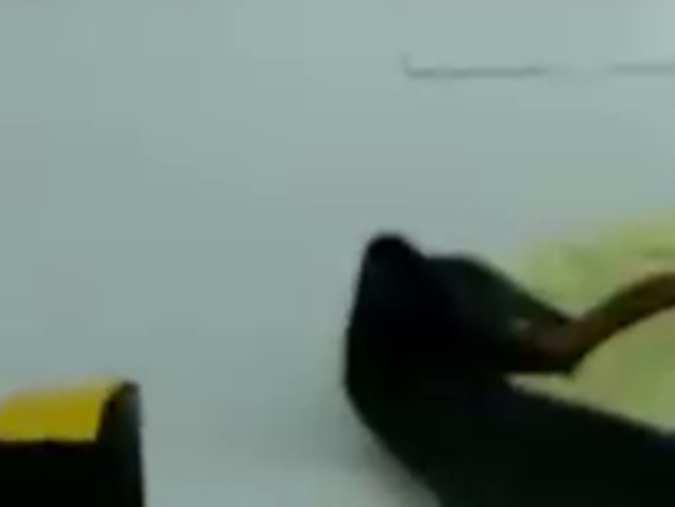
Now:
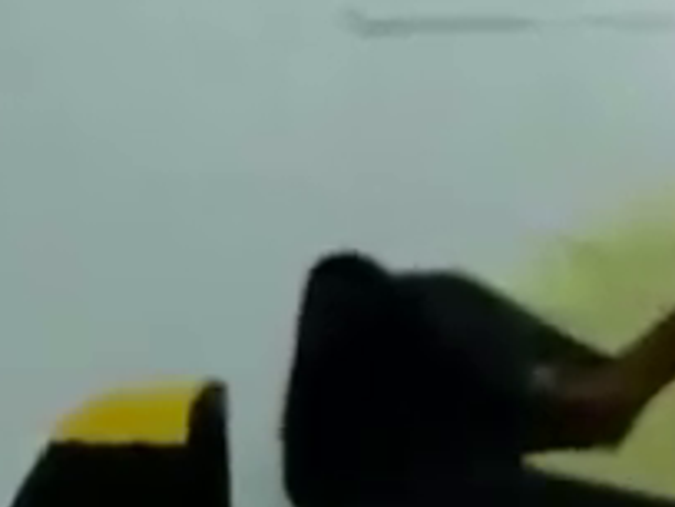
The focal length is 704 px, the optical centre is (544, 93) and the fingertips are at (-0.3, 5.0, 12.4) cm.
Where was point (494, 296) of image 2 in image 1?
[494, 273]
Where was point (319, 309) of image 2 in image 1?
[373, 272]
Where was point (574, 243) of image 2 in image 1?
[562, 242]
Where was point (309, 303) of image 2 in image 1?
[366, 267]
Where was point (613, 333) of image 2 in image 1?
[578, 302]
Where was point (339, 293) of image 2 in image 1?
[387, 263]
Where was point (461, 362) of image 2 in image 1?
[464, 314]
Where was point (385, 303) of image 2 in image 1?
[418, 272]
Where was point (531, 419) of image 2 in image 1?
[510, 353]
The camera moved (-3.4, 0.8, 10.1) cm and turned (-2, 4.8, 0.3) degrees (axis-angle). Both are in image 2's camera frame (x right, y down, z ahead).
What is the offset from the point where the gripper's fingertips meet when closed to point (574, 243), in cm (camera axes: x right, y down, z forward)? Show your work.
Same point in image 1: (562, 242)
Lens distortion: small
With the camera's turn undone = (562, 242) rotated by (2, -4.8, -0.3) degrees = (504, 217)
Shift in x = 504 − 574 = -70 px
Pixels from centre = 504 − 544 = -40 px
Depth = (focal length × move right − pixels from centre × move ahead) ÷ shift = (704 × (-3.4) − (-40) × 10.1) ÷ (-70) = (-2393.6 − (-404)) ÷ (-70) = -1989.6 ÷ (-70) = 28.4 cm
Right of the camera = (x − centre x) × depth ÷ focal length = (574 − 544) × 28.4 ÷ 704 = 1.2 cm
Down from the camera = (y − centre y) × depth ÷ focal length = (243 − 93) × 28.4 ÷ 704 = 6.1 cm
Offset = (right, down, depth) − fingertips = (1.2, 6.1, 28.4) − (-0.3, 5.0, 12.4) = (1.5, 1.1, 16.0) cm
Would the fingertips close on that exact spot? no
